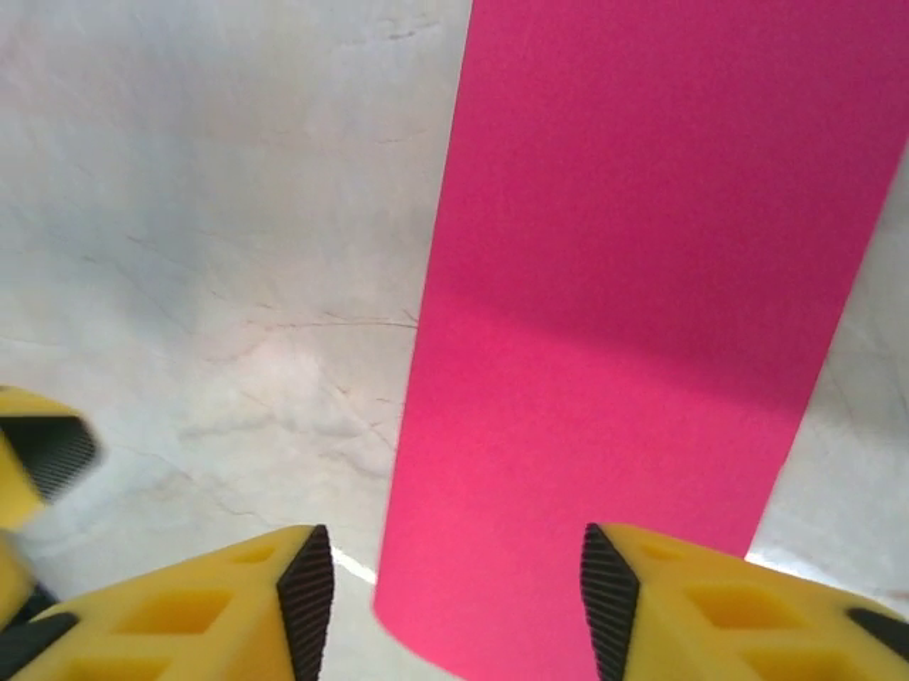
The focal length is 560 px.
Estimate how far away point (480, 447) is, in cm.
16.1
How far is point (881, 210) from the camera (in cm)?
10.3
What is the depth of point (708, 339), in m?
0.123
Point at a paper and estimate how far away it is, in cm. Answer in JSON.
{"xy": [671, 169], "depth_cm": 12.1}
